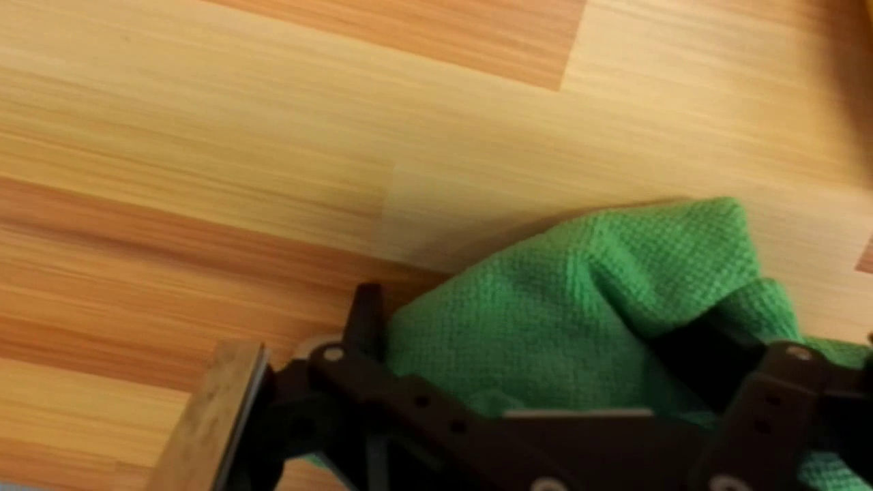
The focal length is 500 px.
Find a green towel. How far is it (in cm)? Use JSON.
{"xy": [516, 336], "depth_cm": 13.6}
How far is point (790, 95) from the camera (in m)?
0.141
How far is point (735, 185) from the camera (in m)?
0.148
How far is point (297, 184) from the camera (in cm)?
14.9
